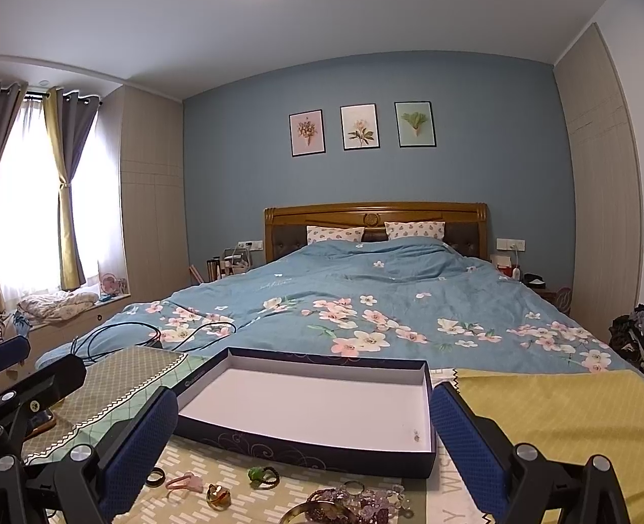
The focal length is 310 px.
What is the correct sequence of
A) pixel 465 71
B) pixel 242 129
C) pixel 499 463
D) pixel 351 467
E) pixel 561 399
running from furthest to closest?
pixel 242 129 > pixel 465 71 > pixel 561 399 > pixel 351 467 > pixel 499 463

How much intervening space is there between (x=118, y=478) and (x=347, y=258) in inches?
77.20

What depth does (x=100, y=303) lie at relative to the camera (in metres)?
1.945

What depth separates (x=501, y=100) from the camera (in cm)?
200.4

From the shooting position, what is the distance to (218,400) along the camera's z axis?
35.1 cm

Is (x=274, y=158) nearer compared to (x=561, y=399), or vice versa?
(x=561, y=399)

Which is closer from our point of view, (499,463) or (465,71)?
(499,463)

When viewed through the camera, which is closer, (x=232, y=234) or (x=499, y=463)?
(x=499, y=463)

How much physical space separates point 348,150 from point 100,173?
217.6cm

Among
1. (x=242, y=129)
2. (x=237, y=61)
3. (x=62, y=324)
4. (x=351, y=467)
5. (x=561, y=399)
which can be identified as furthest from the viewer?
(x=242, y=129)

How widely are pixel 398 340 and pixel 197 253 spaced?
2.696 m

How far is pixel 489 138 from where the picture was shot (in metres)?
2.090

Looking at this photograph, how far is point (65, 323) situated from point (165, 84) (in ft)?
7.511

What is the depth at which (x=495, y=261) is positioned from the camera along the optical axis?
7.163 feet

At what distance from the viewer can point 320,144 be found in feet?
8.170

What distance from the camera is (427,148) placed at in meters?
2.254

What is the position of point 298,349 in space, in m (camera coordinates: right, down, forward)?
(-0.050, 0.186, 0.644)

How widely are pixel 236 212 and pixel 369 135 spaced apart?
136.8cm

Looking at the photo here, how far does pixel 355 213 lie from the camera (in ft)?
7.888

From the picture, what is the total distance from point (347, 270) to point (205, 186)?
1.981 meters

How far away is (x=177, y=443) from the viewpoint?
25.9cm

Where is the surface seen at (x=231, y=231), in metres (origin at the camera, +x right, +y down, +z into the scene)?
(-0.840, -0.293, 2.823)

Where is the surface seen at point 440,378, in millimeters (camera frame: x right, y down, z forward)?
(163, 153, 378)
